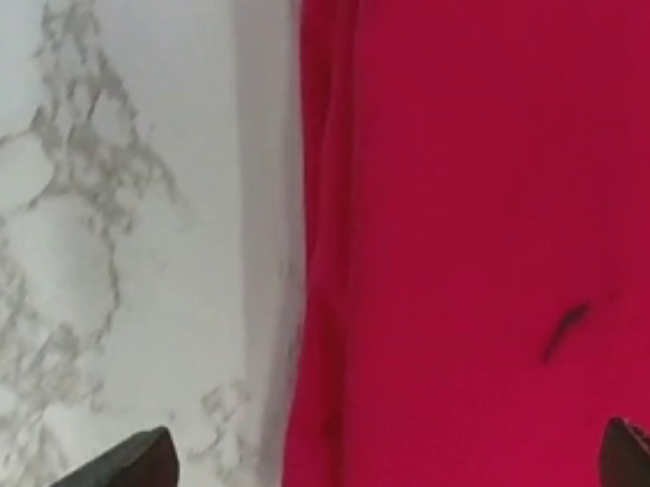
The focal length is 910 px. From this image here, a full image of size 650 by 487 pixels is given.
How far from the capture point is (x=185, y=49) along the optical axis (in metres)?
0.21

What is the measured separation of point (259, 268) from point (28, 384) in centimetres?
6.0

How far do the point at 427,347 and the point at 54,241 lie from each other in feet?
0.29

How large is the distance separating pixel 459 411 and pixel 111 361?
0.09 meters

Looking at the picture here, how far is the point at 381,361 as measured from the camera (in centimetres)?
20.7

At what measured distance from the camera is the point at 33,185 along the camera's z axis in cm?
21.0

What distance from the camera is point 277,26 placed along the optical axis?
0.22 meters

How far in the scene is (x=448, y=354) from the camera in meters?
0.21

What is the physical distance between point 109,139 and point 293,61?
0.05m

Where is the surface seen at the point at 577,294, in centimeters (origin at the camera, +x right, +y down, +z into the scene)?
(6.2, 1.2, 21.8)

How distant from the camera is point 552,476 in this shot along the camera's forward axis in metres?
0.23

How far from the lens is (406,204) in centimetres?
20.1

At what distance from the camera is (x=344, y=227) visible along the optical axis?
0.21m

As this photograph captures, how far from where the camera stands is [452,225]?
0.20 m

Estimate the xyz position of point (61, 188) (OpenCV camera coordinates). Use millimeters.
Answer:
(-59, -12, 211)

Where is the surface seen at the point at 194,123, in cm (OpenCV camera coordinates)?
(-3.0, -2.7, 21.7)

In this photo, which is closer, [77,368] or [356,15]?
[356,15]

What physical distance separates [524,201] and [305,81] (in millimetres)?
58

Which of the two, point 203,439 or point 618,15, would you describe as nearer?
point 618,15

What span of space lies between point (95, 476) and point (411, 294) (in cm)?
10.2
